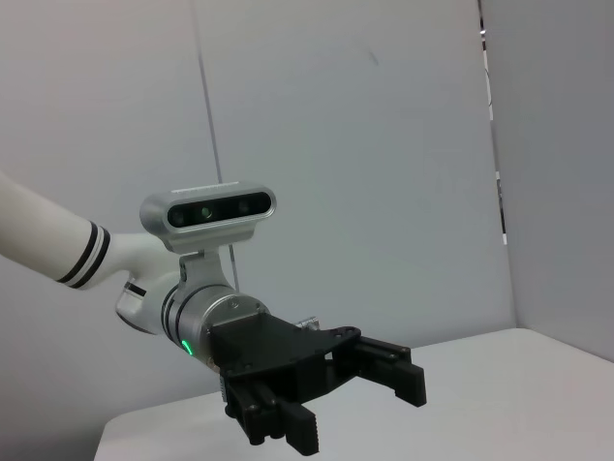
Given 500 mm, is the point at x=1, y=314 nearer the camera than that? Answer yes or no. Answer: No.
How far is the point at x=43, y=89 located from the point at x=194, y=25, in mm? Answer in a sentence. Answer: The direct distance between the point at x=43, y=89 and the point at x=194, y=25 works out to 206 mm.
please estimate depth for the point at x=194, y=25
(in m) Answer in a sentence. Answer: The z-distance from the camera to the point at x=194, y=25 is 0.769 m.
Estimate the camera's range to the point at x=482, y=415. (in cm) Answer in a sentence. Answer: The distance between the lens and the point at x=482, y=415 is 61.3 cm.
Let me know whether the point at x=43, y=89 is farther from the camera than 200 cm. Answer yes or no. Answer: No.
